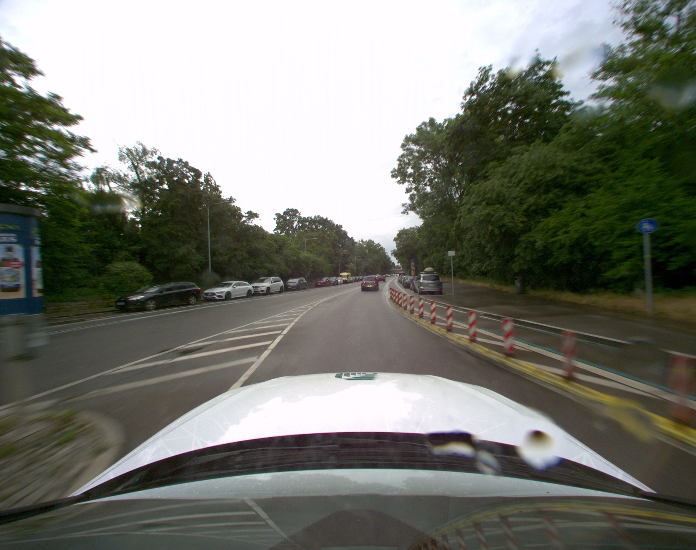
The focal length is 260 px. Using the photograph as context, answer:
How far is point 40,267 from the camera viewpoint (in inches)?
384

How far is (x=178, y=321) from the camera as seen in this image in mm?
9668

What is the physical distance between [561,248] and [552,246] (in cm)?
145

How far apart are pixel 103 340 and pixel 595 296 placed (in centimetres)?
1635

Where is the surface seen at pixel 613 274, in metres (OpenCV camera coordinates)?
(9.83, 0.04, 9.83)

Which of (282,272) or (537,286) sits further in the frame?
(282,272)

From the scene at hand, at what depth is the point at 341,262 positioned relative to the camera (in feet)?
239

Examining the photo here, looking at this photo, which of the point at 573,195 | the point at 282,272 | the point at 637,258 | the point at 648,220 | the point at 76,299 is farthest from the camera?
the point at 282,272

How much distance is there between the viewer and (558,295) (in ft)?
40.1

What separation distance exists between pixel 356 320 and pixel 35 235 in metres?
12.2

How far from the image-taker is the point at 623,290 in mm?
9695

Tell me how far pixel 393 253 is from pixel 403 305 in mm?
55937

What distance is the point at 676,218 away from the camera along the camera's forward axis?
26.7 feet

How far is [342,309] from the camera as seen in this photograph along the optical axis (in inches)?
461

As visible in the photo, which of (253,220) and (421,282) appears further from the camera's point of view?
(253,220)

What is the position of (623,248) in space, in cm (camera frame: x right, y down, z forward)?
(861, -77, 828)

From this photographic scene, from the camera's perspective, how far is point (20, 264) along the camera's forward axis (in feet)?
30.3

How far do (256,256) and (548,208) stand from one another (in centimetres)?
2864

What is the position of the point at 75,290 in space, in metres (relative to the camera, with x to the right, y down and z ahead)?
(-16.18, 0.98, 15.19)

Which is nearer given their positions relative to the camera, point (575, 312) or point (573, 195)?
point (575, 312)

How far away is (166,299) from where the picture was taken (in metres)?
14.6

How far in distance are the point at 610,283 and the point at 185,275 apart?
2622cm

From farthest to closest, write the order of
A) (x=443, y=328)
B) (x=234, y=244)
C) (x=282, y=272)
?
(x=282, y=272)
(x=234, y=244)
(x=443, y=328)
